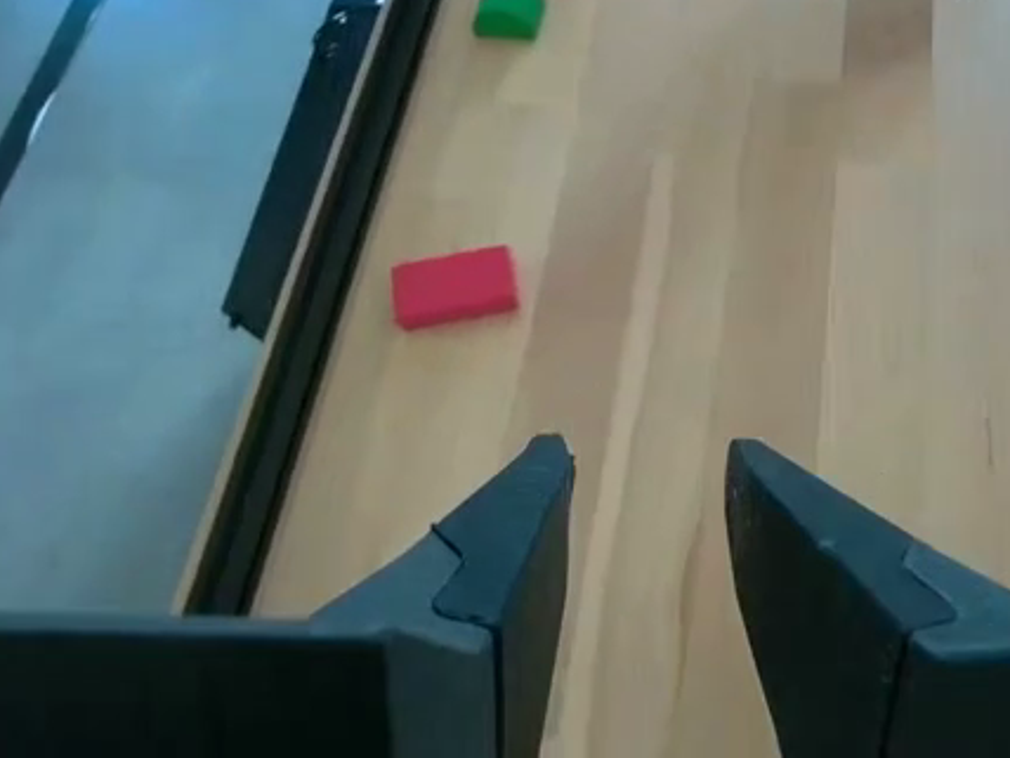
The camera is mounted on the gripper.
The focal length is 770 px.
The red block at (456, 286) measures 3.3 centimeters across.
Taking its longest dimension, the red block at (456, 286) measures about 6.1 centimeters.
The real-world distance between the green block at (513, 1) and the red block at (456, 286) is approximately 18.2 centimeters.
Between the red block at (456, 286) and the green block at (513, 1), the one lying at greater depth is the green block.
